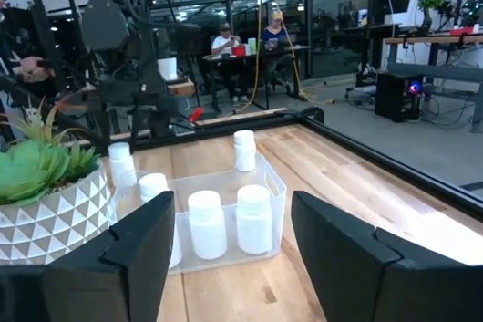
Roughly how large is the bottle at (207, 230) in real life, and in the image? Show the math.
Actual size: about 7.6 cm
Opposite edges: (203, 190), (211, 258)
Size in the image = sqrt((211 - 203)^2 + (258 - 190)^2) = 68 px
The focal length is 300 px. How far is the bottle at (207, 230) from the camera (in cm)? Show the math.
Depth = focal length * actual size / size in the image = 300 * 7.6 / 68 = 33.5 cm
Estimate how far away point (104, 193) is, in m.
0.33
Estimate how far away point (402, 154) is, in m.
2.55
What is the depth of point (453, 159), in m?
2.38
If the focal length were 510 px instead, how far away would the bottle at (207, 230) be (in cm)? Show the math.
Depth = focal length * actual size / size in the image = 510 * 7.6 / 68 = 57.0 cm
